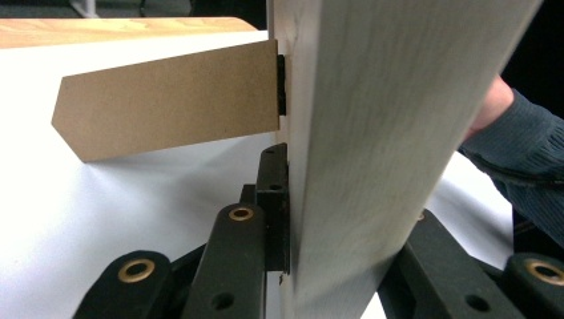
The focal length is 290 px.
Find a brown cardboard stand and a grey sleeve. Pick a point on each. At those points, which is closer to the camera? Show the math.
Brown cardboard stand: at (166, 100), depth ≈ 17.5 cm
Grey sleeve: at (515, 160), depth ≈ 26.2 cm
Comparison: 17.5 < 26.2
Closer to the camera: brown cardboard stand
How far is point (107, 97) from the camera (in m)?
0.18
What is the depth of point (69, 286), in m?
0.15
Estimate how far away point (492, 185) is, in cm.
44.3
